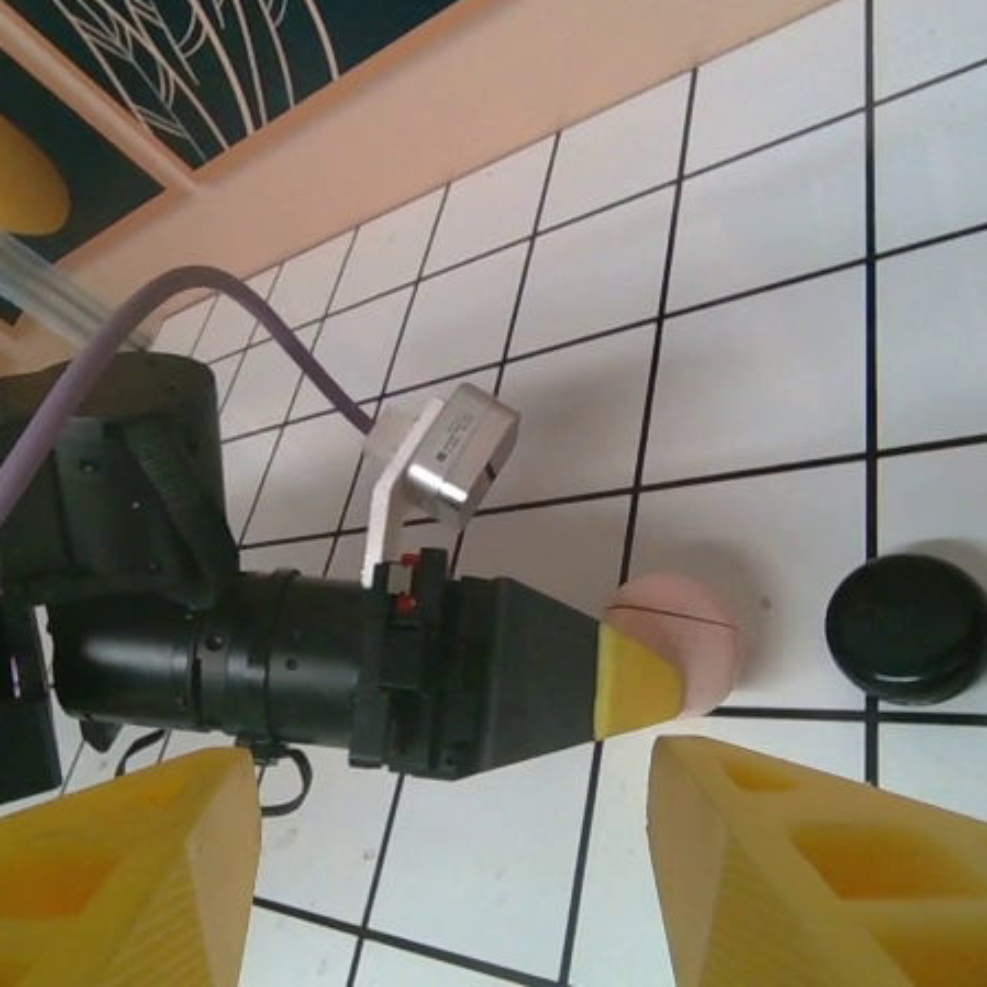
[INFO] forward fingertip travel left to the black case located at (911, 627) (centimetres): 15.0
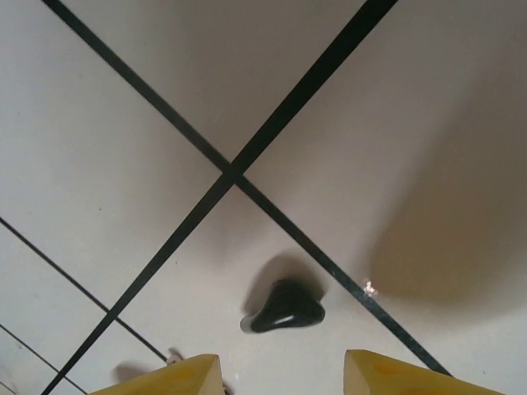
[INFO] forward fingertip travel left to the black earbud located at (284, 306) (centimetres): 1.6
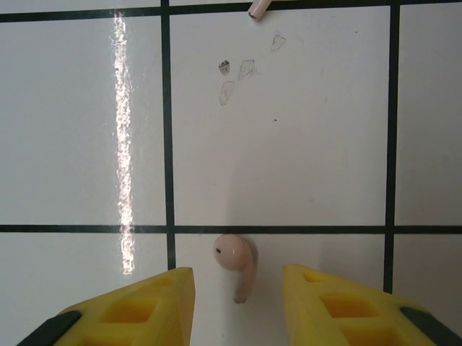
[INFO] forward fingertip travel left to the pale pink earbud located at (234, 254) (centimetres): 3.2
